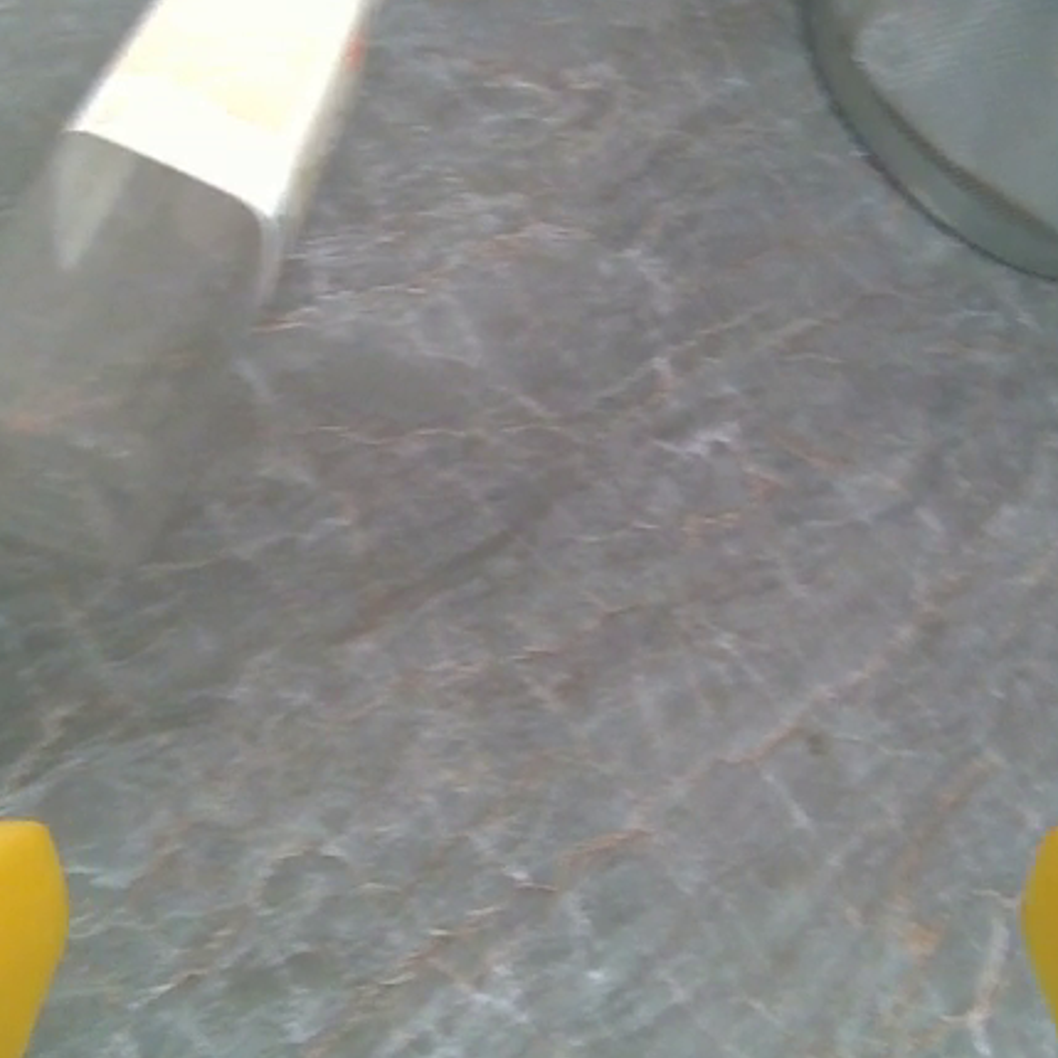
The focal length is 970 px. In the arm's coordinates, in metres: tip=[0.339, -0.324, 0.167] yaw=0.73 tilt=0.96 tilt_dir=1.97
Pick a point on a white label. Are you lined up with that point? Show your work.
White label: pixel (223, 90)
Where the gripper would land, going straight down: (279, 925)
Error right in the image ≈ -0.041 m
Error up in the image ≈ 0.173 m
Image right, in the arm's axes = (cos(yaw), sin(yaw)) = (cos(0.73), sin(0.73)) = (0.745, 0.667)
Image up, in the arm's axes = (-sin(yaw), cos(yaw)) = (-0.667, 0.745)
Move = error right × image right + error up × image up = -0.041 × (0.745, 0.667) + 0.173 × (-0.667, 0.745) = (-0.146, 0.102) m
Goal = tip + move = (0.339, -0.324) + (-0.146, 0.102) = (0.193, -0.222) m
Length of the move = √((-0.146)² + 0.102²) = 0.178 m
Lined up (within 0.02 m)? 0.178 ≥ 0.02, so no
